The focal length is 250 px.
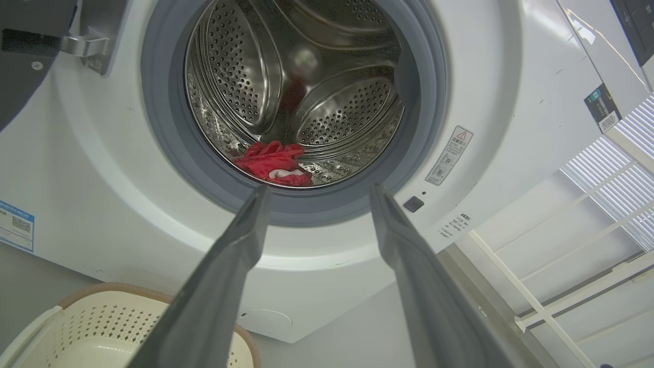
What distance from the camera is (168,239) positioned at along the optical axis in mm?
371

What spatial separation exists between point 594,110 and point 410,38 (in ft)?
0.778

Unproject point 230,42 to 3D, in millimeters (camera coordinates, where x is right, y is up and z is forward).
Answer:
(-234, 332, 605)

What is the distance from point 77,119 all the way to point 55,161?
0.072 meters

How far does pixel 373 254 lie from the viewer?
40.6 centimetres

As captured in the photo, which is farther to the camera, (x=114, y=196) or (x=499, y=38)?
(x=114, y=196)

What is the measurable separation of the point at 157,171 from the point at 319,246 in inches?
10.27

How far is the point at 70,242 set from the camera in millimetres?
375

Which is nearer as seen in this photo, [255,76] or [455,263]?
[255,76]

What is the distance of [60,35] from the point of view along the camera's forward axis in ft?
0.642

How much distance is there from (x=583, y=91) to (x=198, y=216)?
515 millimetres

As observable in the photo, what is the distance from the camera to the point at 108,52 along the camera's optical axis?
246mm

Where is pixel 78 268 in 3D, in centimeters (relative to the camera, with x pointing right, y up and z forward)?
(-42.8, -15.6, 41.2)

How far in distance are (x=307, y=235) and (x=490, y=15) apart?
357 mm

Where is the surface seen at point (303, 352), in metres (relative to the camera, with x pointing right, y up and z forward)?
(-0.057, -0.438, 0.617)

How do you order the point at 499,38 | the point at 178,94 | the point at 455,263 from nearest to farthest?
the point at 499,38, the point at 178,94, the point at 455,263

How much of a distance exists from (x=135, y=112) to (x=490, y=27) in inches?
15.51

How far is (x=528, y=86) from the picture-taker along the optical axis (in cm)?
25.9

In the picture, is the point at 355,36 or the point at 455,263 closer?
the point at 355,36

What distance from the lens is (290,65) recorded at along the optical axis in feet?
2.094

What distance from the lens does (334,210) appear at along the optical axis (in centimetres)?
37.5

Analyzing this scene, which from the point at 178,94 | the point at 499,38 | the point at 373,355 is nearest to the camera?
the point at 499,38

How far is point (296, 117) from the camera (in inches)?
28.02
